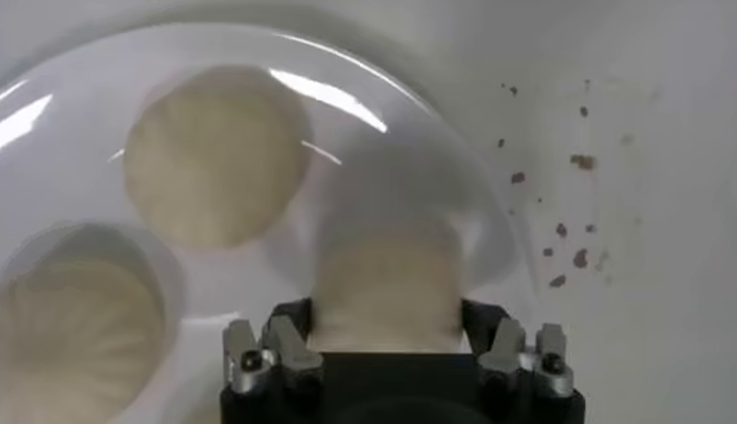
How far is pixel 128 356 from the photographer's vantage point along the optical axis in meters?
0.205

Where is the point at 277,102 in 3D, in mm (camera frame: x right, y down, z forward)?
(-46, -56, 229)

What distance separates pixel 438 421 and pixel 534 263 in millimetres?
151

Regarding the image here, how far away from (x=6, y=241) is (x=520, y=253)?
0.850ft

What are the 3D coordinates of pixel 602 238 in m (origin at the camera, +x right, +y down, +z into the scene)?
(0.135, 0.015, 0.263)

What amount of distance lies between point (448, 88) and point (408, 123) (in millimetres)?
38

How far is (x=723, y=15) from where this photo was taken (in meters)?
0.268

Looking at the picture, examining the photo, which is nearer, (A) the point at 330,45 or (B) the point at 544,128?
(A) the point at 330,45

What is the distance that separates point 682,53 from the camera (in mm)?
265

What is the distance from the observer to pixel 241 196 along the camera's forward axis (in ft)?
0.744

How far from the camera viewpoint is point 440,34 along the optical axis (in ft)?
0.820

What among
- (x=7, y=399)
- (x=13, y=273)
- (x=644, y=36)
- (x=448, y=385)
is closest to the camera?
(x=448, y=385)

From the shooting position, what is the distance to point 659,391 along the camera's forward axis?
0.267m

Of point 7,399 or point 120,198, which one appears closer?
point 7,399

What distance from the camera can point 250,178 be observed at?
227mm

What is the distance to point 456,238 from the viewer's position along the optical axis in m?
0.243

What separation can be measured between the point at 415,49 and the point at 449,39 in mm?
21

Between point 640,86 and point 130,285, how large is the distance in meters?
0.298

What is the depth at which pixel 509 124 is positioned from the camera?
256mm

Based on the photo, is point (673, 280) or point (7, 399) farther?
point (673, 280)

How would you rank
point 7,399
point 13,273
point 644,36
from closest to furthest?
1. point 7,399
2. point 13,273
3. point 644,36

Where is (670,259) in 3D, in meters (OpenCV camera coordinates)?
(0.177, 0.028, 0.267)
